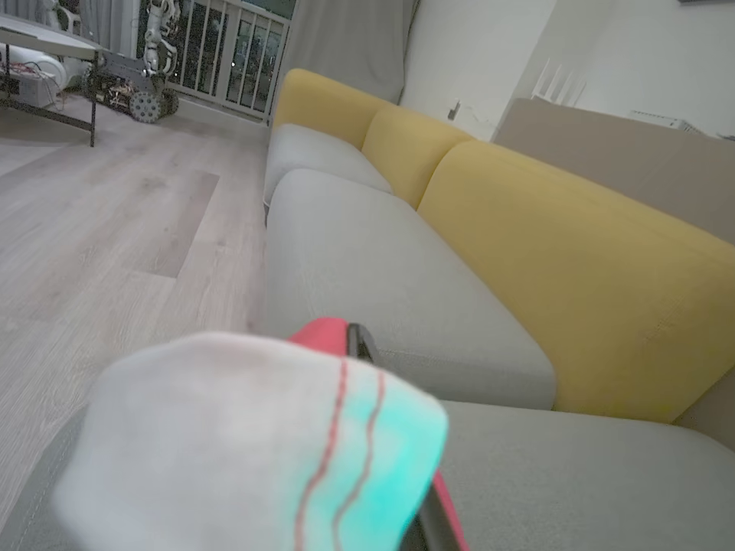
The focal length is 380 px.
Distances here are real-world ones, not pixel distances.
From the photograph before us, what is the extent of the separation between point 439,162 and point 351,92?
1330 mm

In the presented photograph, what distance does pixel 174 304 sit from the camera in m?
1.064

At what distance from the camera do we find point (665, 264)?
0.723 m

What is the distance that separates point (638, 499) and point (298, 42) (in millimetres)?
3604

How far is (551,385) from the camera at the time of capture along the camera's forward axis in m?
0.803

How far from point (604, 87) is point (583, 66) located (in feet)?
0.743

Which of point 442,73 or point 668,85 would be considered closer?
point 668,85

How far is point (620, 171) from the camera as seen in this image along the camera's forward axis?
1.137m

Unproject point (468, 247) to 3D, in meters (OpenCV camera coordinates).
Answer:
(0.329, -0.090, 1.278)

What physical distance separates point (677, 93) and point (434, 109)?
1.442 m

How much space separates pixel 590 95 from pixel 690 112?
489mm

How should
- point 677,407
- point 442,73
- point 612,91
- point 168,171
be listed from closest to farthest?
point 677,407 → point 612,91 → point 168,171 → point 442,73

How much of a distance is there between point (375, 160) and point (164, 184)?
3.952ft

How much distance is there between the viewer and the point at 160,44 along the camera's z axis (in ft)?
8.606

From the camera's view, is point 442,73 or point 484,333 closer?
point 484,333

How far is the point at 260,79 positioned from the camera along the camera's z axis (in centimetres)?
347.8

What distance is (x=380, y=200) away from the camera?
1447mm

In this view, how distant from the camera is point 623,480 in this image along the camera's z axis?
526 mm

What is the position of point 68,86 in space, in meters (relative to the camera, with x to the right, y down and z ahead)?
(-2.174, -1.378, 2.588)

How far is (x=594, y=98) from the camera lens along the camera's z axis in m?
1.669

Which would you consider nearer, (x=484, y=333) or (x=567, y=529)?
(x=567, y=529)

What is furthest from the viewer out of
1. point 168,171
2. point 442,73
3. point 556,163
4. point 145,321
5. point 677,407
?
point 442,73

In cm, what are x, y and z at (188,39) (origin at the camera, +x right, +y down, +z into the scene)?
(-152.1, -201.6, 312.5)
